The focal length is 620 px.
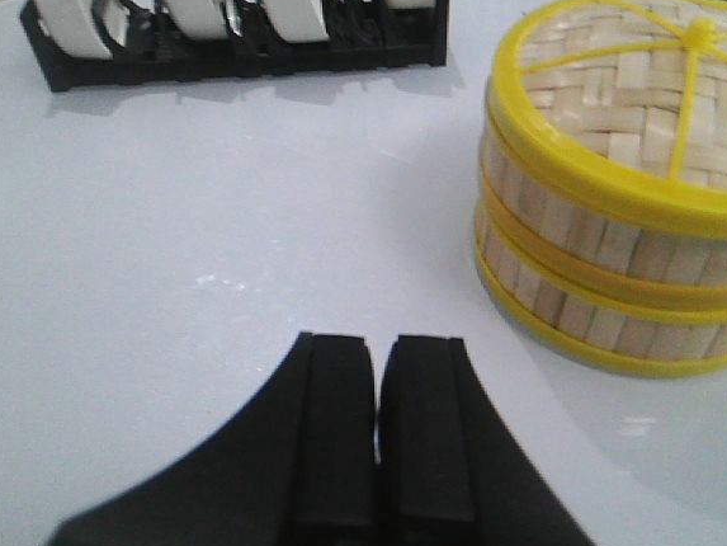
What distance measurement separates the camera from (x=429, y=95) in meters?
0.61

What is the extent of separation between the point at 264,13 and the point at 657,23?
39.3 centimetres

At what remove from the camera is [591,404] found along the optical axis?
1.258 feet

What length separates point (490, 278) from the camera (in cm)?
43.5

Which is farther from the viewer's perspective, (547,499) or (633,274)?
(633,274)

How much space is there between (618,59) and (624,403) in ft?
0.67

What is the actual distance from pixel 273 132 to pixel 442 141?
0.16 m

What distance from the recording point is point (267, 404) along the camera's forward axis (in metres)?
0.09

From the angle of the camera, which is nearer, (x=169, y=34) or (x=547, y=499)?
(x=547, y=499)

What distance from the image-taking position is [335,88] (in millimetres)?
626

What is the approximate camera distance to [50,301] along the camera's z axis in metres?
0.44

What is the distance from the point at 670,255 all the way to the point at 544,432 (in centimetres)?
12.6

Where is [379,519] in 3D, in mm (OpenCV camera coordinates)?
(2, 32, 83)

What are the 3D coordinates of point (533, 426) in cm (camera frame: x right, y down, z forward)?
(10.1, 9.1, 37.5)

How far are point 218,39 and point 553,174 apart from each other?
428mm

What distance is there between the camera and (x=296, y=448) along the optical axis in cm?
8.2

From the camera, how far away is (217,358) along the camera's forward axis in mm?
409

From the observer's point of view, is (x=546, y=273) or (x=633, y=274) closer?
(x=633, y=274)

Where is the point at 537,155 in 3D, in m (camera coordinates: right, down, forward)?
(0.095, -0.064, 0.334)

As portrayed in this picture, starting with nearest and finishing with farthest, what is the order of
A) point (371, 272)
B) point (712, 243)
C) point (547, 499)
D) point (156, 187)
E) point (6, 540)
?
point (547, 499)
point (712, 243)
point (6, 540)
point (371, 272)
point (156, 187)

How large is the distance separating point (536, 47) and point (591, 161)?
105mm

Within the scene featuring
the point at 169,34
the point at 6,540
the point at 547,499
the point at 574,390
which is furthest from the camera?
the point at 169,34

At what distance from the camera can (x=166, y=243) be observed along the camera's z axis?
0.48 m
